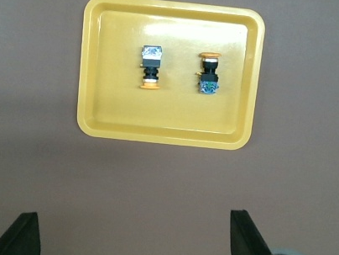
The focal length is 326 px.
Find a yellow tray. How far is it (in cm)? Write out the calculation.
Position in the image: (172, 135)
Edge pixels: (81, 63), (258, 81)
Size in pixels = √((258 − 81)² + (81 − 63)²) = 178 px
Physical size ≈ 33.4 cm
Depth = focal length × physical size ÷ size in pixels = 326 × 33.4 ÷ 178 = 61.2 cm
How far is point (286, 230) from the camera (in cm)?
66.5
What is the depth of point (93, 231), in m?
0.67
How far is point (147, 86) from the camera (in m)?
0.61
